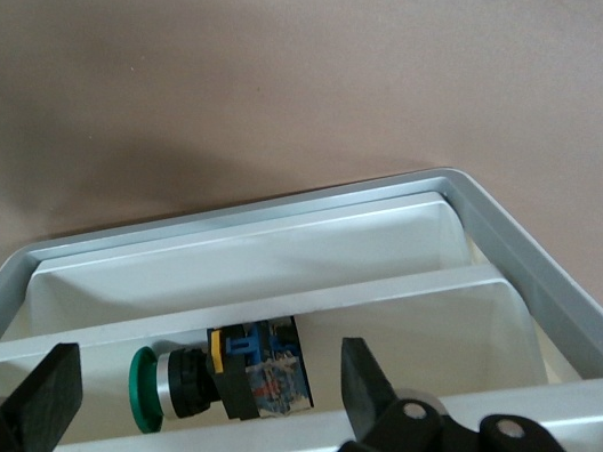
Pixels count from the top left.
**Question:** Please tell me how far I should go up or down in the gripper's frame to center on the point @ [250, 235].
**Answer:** Up by 2.3 cm.

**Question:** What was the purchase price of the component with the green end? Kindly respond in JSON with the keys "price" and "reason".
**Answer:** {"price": null, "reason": "The purchase price cannot be determined from the photo."}

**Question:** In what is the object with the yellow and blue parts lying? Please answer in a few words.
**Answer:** In a compartment of the pale tray.

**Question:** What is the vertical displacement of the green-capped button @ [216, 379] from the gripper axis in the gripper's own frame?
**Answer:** Down by 2.0 cm.

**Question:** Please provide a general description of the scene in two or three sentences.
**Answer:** A pale tray with a grey rim and long compartments rests against a plain brownish surface. One compartment holds a component with a green disc-shaped end, a silver band and a black body with blue and yellow parts. Black gripper fingers are visible along the lower edge of the view.

